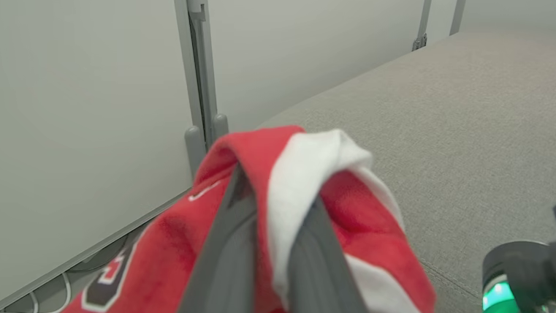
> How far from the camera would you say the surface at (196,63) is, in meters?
Approximately 0.758 m
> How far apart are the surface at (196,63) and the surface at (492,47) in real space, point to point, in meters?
Approximately 0.693 m
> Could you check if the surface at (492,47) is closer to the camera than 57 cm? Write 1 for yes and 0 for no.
0
